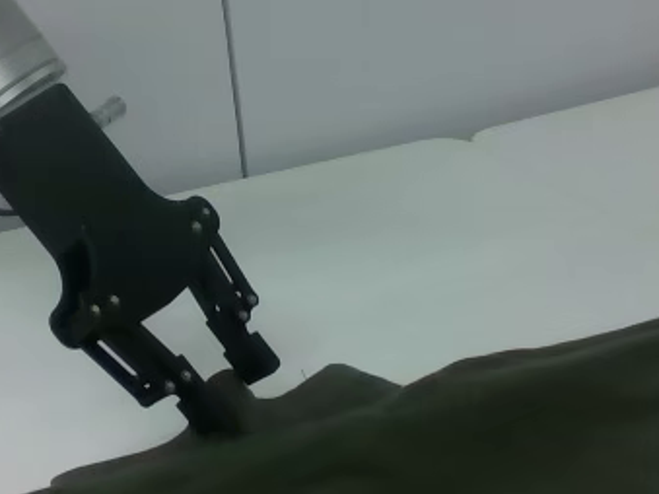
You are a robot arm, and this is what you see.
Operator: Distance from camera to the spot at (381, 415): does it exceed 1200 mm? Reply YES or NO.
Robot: NO
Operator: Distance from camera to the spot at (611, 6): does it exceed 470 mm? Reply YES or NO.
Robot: YES
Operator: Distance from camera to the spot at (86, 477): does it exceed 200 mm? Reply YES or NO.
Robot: YES
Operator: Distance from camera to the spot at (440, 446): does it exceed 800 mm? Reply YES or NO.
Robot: NO
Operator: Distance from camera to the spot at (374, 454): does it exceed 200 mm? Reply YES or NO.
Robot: YES
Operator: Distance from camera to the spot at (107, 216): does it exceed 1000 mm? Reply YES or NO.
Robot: NO
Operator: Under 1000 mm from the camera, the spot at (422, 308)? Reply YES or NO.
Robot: YES
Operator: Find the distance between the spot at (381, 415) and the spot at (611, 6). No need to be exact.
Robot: 521 mm or so.
